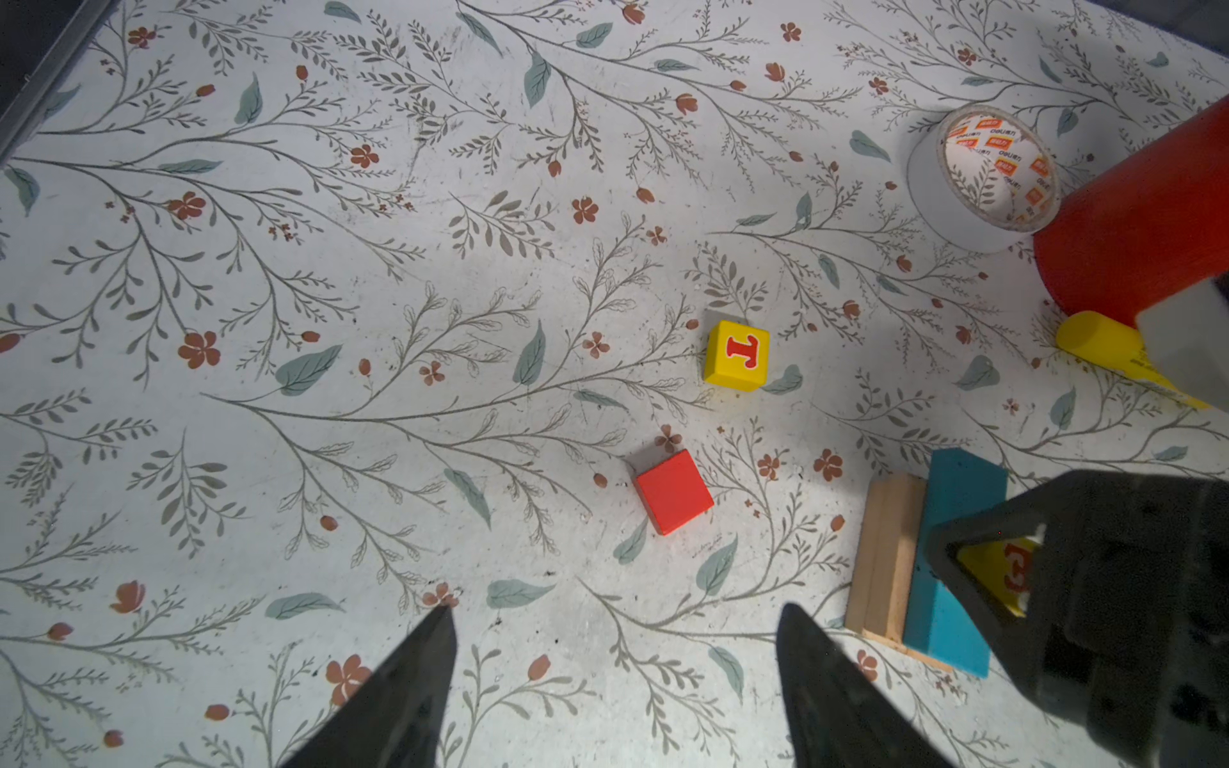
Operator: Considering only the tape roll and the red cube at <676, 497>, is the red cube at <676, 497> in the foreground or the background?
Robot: the foreground
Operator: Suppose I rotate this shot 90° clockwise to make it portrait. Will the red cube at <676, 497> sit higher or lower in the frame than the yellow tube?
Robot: higher
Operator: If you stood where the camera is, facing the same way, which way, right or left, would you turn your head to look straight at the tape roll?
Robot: right
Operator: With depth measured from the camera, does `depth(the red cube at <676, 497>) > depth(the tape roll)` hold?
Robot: no
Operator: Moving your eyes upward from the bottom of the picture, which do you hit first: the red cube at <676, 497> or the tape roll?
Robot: the red cube
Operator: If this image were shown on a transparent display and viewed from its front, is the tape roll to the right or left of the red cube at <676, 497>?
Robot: right
